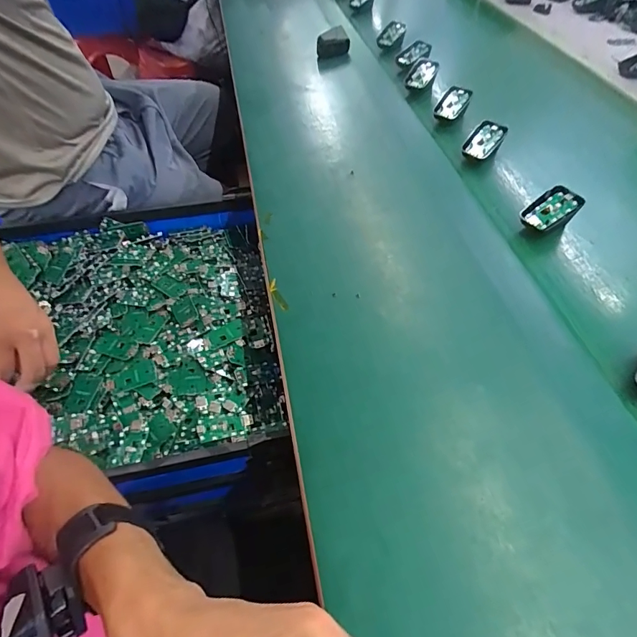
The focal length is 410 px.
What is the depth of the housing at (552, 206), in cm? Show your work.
Opposite edges: (530, 228), (574, 192)
Real span ≈ 7.1 cm
Span in the image = √((574 − 530)² + (228 − 192)²) = 57 px
Depth = focal length × real span / span in the image = 410 × 7.1 / 57 = 51.1 cm
